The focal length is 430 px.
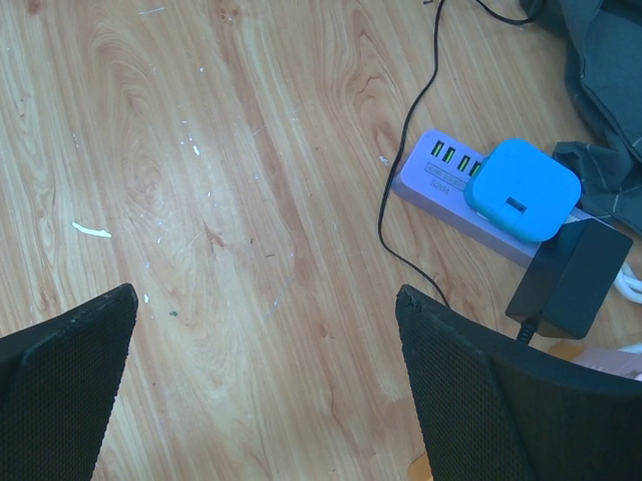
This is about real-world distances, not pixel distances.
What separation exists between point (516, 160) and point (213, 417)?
11.31 inches

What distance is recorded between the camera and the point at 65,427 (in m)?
0.096

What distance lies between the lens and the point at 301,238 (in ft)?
1.122

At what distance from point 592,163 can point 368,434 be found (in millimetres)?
257

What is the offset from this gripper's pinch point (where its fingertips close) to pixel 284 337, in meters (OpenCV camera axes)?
(-0.009, 0.056, 0.184)

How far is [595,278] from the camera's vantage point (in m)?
0.275

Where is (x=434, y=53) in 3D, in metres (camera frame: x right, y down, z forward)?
(0.094, -0.155, 0.366)

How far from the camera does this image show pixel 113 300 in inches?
4.88

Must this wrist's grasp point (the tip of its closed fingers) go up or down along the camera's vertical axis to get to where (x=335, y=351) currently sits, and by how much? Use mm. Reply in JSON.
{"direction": "down", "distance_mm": 66}

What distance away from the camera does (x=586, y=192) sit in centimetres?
32.9

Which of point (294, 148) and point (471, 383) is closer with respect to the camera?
point (471, 383)

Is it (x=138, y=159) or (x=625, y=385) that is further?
(x=138, y=159)

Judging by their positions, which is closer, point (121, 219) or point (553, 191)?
point (553, 191)

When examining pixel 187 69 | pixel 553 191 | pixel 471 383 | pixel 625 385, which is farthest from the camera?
pixel 187 69

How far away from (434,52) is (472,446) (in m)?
0.344

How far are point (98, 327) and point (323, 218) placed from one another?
24.4 cm

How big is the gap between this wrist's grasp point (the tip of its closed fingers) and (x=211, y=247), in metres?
0.201

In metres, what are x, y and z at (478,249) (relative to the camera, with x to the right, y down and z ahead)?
(0.122, 0.007, 0.349)

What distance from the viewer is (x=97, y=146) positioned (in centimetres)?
34.0

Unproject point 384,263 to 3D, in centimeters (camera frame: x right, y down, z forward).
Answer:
(4.9, 1.8, 34.4)

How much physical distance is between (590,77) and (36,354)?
353 mm

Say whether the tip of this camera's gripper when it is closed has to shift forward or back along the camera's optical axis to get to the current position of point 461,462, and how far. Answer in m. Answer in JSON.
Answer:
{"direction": "back", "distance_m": 0.050}

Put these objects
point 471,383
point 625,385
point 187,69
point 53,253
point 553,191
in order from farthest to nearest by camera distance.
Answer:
point 187,69
point 53,253
point 553,191
point 471,383
point 625,385

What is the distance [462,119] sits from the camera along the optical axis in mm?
361

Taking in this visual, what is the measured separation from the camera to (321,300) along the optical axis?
33.7 cm

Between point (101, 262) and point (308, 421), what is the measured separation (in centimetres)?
20.4

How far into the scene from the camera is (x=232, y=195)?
0.343 m
